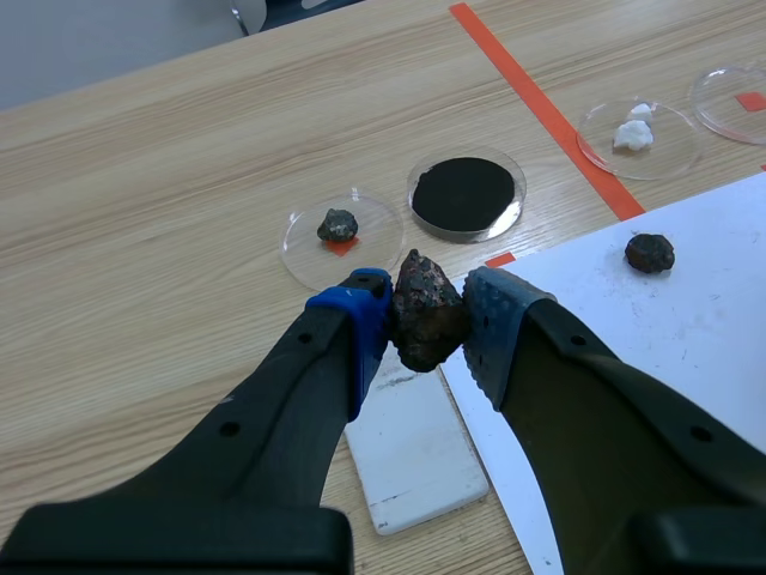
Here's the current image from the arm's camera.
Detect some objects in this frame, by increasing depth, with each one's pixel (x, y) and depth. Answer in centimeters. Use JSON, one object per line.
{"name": "white paper sheet", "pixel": [698, 327], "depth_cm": 28.3}
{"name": "dark gray rock", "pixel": [338, 225], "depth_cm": 33.7}
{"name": "clear petri dish", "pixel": [318, 266], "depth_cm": 34.1}
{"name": "white rock", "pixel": [634, 134], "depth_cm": 35.5}
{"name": "petri dish with black powder", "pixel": [463, 194], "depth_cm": 35.7}
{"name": "clear petri dish", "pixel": [676, 147], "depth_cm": 36.0}
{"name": "white rock", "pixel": [642, 112], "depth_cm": 36.7}
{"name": "clear petri dish", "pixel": [730, 101], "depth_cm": 37.9}

